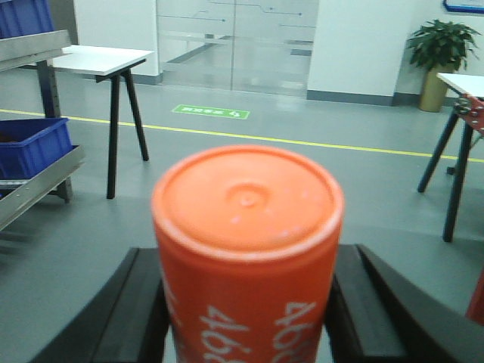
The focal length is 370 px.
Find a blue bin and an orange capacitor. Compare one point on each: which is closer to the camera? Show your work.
Blue bin: at (42, 140), depth ~ 169.0 cm
Orange capacitor: at (247, 215), depth ~ 7.8 cm
Depths: 7.8 < 169.0
Closer: orange capacitor
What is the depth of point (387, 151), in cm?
298.4
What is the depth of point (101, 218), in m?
1.96
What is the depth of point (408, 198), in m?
2.32
